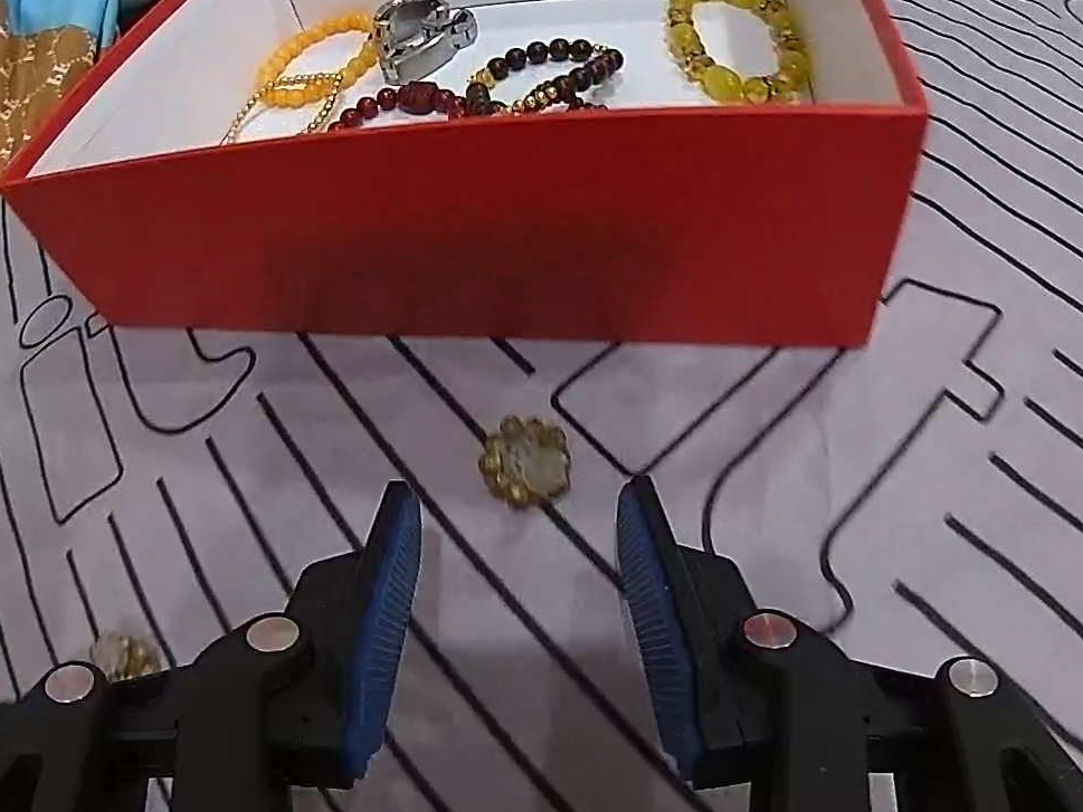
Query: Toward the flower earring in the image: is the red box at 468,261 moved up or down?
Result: down
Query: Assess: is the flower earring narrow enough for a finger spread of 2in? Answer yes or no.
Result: Yes.
